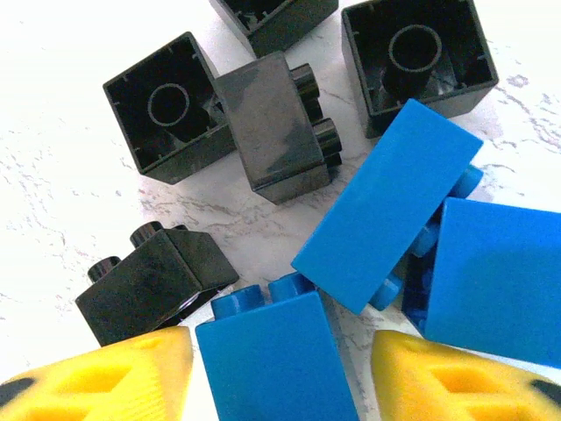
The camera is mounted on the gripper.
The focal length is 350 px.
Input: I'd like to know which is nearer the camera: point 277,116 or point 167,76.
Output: Of point 277,116 and point 167,76, the lower depth value goes to point 277,116.
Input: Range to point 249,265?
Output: Point 249,265 lies at roughly 11.4 cm from the camera.
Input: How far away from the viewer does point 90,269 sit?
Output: Point 90,269 appears at a camera distance of 9.8 cm.
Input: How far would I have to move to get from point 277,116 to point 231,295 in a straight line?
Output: distance from point 277,116 to point 231,295 is roughly 4.6 cm
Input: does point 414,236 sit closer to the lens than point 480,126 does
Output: Yes.
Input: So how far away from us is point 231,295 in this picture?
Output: From where the picture was taken, point 231,295 is about 8.6 cm away.
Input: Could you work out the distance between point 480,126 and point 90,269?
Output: A straight line from point 480,126 to point 90,269 would be 12.4 cm long.
